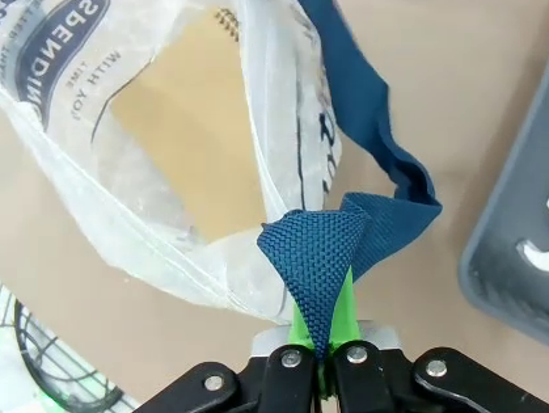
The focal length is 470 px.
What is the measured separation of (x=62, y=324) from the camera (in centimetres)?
51.5

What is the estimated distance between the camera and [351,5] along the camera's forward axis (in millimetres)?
428

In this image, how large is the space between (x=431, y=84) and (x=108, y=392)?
605mm

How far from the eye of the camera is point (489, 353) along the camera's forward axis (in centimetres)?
36.4

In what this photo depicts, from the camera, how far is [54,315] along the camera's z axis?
1.705ft

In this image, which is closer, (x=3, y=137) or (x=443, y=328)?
(x=443, y=328)

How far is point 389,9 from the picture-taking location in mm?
415

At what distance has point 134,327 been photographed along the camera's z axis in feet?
1.574

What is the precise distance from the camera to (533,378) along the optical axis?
1.143ft

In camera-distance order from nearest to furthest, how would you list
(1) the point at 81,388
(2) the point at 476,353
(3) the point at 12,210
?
(2) the point at 476,353 → (3) the point at 12,210 → (1) the point at 81,388

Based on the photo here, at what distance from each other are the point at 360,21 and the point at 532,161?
0.677 feet

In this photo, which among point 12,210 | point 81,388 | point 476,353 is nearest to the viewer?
point 476,353

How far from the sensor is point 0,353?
0.695m

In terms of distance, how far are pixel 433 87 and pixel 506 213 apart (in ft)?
0.424

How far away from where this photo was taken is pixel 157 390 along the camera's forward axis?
1.534 ft

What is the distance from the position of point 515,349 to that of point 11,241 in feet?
1.917

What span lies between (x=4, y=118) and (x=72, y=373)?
395 mm

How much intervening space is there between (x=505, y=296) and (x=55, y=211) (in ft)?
1.587

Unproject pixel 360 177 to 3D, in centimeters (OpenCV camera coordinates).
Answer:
(7.6, -2.5, 41.4)

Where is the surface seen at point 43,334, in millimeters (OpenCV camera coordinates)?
(-378, 211, 695)

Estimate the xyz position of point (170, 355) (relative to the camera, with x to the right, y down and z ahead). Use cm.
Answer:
(-10.7, 15.3, 46.3)
